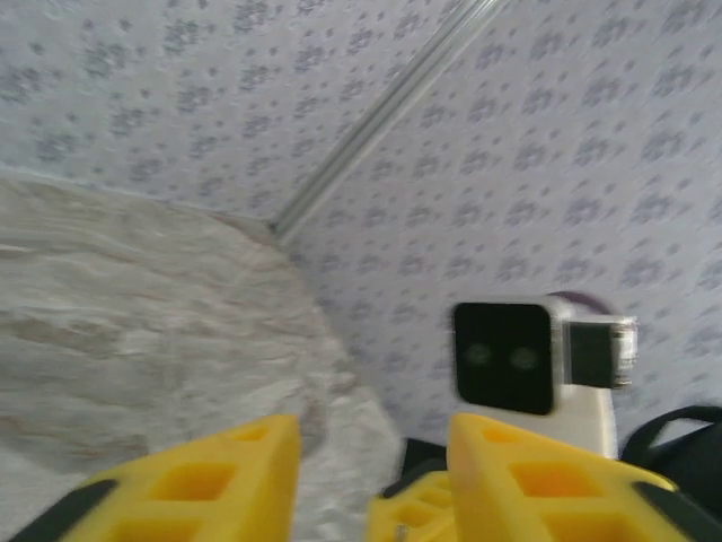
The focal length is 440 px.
Q1. Is the spot at pixel (271, 349) nearer than 30 cm to the camera or not?
A1. no

Q2. How far off is the spot at pixel (93, 60) from whoever took this picture, in cm? Digits only.
A2. 48.0

Q3. camera to the spot at pixel (447, 145) longer than camera to the spot at pixel (46, 29)?
A3. yes

Q4. Quick one: depth of the spot at pixel (134, 245), in cm? Digits only.
A4. 56.3

Q5. What's the z-distance of the spot at pixel (684, 364) from the camera, in cm? Digits only.
A5. 52.9

Q6. what is distance of the spot at pixel (339, 455) to the camera
Measure in cm. Digits only.
A6. 57.4

Q7. how far is it the spot at pixel (93, 60) to the spot at pixel (271, 349)
Measure in cm. Digits only.
A7. 40.5

